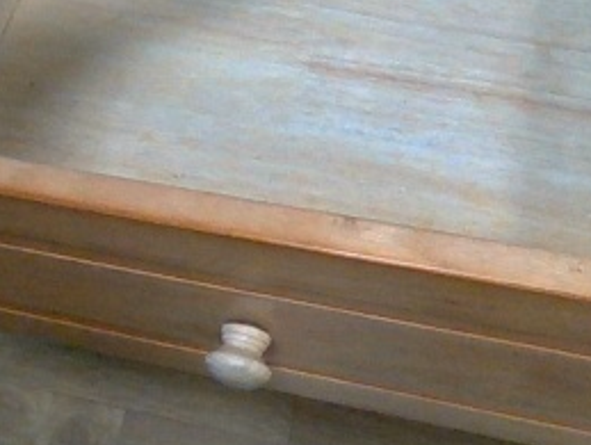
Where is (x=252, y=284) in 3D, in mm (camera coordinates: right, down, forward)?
(-14, 20, 296)

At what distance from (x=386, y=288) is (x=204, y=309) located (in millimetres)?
74

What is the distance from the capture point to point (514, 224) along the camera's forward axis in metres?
0.384

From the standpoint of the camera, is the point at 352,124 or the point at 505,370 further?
the point at 352,124

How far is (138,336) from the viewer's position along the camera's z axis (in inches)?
14.53

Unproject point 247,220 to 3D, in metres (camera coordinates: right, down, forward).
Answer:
(-0.015, -0.001, 0.270)

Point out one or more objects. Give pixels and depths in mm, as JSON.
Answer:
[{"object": "open drawer", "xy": [363, 263], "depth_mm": 267}]

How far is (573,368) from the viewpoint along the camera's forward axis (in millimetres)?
298

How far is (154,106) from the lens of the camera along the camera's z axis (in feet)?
1.370

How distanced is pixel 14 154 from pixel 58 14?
0.272 ft

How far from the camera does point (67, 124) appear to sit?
413 millimetres

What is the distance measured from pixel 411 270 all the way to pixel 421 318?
3.1cm

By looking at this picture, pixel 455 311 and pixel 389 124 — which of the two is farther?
pixel 389 124

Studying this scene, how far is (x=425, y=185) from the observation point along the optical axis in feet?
1.294

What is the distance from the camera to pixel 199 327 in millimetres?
340

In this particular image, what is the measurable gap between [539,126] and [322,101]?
0.309 ft

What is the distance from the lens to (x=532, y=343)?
28.9cm
